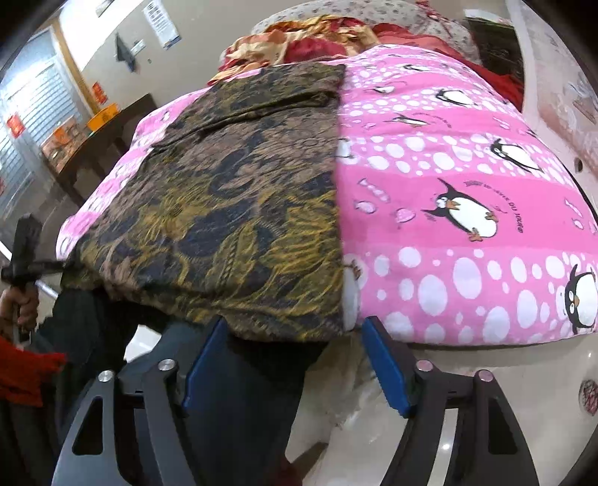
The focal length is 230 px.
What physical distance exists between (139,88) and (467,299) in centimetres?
241.8

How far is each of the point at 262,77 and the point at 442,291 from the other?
20.83 inches

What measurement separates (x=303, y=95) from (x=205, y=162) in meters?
0.173

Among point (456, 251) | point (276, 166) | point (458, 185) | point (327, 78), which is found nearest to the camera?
point (456, 251)

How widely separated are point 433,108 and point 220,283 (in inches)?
11.64

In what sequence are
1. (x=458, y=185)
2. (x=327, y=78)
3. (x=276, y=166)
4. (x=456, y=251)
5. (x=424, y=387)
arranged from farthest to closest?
(x=327, y=78) → (x=276, y=166) → (x=458, y=185) → (x=456, y=251) → (x=424, y=387)

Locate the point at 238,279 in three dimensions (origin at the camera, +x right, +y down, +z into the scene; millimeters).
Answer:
(-34, 14, 134)

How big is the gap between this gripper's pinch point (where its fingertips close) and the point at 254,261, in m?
0.043

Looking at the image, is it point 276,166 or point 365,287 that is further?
point 276,166

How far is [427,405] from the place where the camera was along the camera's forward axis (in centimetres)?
4.9

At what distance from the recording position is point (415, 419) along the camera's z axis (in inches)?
1.79

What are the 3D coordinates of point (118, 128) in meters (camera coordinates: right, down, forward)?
(-1.397, -1.019, 1.191)

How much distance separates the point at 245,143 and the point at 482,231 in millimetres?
257

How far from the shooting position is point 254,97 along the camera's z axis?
14.25 inches

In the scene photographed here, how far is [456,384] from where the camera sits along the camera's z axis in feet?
0.188

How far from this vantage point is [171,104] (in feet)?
1.683

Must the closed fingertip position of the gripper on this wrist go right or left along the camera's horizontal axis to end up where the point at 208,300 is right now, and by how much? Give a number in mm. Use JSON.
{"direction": "left", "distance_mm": 59}

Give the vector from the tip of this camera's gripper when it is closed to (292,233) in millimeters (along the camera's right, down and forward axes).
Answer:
(-3, -51, 9)

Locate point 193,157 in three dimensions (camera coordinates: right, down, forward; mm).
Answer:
(-146, -141, 284)

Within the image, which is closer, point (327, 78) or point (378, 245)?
point (378, 245)

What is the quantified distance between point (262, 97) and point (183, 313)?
39.5 cm

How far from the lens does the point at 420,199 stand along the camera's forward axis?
0.138m

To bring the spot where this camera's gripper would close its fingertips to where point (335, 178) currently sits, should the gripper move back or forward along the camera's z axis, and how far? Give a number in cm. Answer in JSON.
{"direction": "forward", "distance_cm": 3.1}

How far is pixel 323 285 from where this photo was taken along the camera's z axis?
120mm

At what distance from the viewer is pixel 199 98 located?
18.08 inches

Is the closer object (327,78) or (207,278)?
(207,278)

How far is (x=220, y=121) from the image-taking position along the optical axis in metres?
0.343
